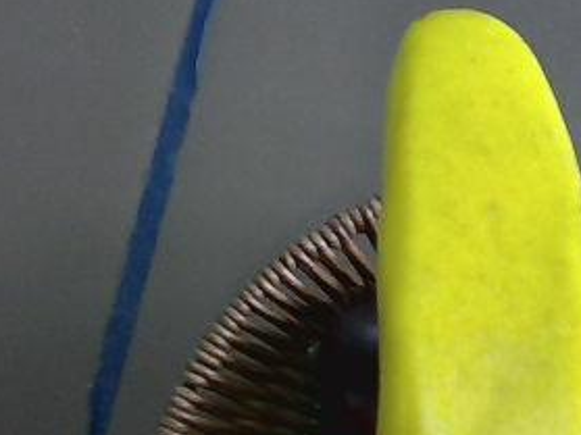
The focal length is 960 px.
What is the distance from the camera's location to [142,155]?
0.358 m

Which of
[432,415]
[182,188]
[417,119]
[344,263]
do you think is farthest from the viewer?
[182,188]

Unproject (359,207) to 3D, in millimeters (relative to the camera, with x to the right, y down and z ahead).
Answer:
(23, -3, 321)

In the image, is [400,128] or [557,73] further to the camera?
[557,73]

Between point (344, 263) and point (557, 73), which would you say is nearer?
point (344, 263)

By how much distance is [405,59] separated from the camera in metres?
0.169

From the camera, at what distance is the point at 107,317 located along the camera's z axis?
350mm

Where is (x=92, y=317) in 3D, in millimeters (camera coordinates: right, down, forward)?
(-71, 36, 351)

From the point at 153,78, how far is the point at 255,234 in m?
0.071

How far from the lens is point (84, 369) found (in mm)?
349

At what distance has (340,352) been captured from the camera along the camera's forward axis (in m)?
0.276

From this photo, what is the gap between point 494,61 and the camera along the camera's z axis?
0.163m

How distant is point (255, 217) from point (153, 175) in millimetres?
42

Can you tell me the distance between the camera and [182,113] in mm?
357

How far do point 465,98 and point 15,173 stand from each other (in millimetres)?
249

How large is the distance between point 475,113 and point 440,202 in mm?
20

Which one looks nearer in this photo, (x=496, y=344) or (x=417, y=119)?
(x=496, y=344)

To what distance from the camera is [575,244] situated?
0.133 m

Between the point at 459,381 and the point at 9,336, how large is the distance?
266 mm

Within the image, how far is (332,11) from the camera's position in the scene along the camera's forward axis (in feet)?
1.154

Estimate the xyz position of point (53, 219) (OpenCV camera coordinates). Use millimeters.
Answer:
(-87, 1, 361)

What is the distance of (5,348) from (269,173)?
116 mm

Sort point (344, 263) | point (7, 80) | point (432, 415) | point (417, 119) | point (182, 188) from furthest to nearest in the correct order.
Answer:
point (7, 80), point (182, 188), point (344, 263), point (417, 119), point (432, 415)
